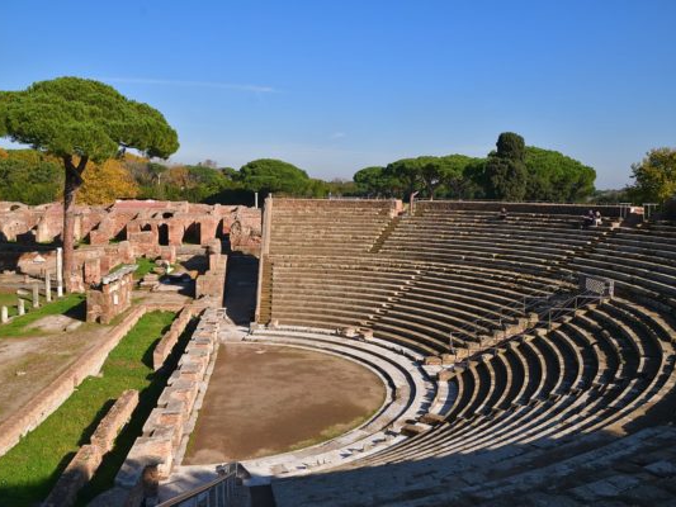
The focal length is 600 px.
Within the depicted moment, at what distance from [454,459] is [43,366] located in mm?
11871

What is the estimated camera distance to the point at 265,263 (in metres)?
26.5

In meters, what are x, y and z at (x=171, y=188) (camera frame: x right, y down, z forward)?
(-18.44, -7.25, 67.36)

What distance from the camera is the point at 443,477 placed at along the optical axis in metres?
7.67

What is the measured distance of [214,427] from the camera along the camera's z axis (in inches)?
562

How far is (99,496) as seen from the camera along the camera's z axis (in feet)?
32.6

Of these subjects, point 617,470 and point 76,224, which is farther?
point 76,224

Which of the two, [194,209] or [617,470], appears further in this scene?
[194,209]

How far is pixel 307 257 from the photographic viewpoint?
26.6 metres

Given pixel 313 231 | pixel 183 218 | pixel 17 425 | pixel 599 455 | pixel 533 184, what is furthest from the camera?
pixel 533 184

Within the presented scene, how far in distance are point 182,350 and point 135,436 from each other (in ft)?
21.5

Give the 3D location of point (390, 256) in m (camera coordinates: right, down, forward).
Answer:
(2.24, 0.14, 26.00)

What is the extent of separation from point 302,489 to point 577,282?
44.0ft

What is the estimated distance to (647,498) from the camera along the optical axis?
5592 millimetres

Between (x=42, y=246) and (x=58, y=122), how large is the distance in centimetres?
1336

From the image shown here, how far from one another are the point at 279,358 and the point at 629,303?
10642mm

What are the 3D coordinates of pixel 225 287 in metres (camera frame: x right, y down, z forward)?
(-5.45, 1.62, 29.26)

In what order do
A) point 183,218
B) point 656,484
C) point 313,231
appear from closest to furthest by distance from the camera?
point 656,484
point 313,231
point 183,218

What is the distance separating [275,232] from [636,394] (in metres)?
20.5

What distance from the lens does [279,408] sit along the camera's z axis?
15580 millimetres

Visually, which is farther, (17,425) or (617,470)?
(17,425)

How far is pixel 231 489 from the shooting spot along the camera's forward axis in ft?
27.4

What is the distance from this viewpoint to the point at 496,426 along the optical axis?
11376 millimetres
